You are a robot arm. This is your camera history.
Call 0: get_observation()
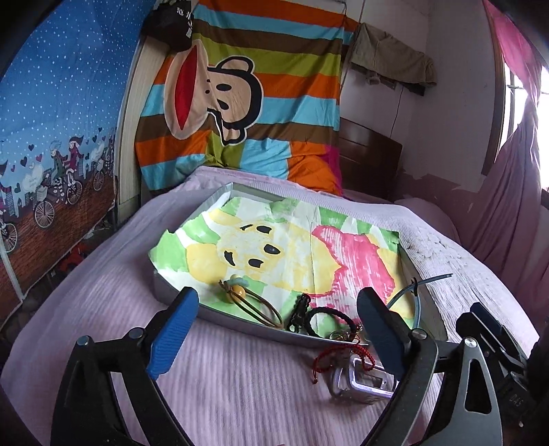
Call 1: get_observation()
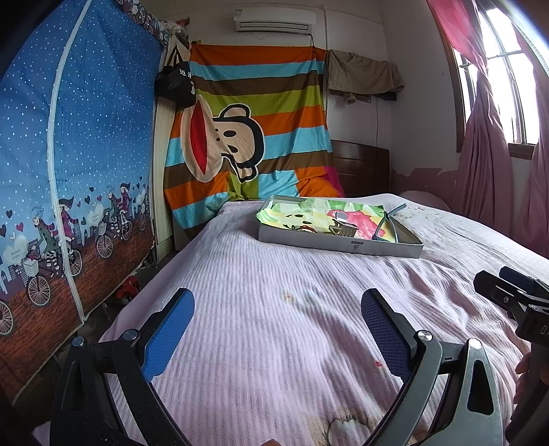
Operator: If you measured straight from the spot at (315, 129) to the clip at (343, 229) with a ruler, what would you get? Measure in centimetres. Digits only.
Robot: 143.7
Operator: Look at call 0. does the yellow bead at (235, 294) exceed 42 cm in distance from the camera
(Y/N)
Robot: N
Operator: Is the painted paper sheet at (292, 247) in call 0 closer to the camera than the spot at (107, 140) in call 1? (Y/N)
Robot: Y
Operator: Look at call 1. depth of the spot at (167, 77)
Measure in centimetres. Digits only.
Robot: 85.8
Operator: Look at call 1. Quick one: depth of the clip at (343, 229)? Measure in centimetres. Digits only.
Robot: 40.7
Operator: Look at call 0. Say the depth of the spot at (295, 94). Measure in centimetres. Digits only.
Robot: 119.4
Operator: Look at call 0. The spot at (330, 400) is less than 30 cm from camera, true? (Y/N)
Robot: Y
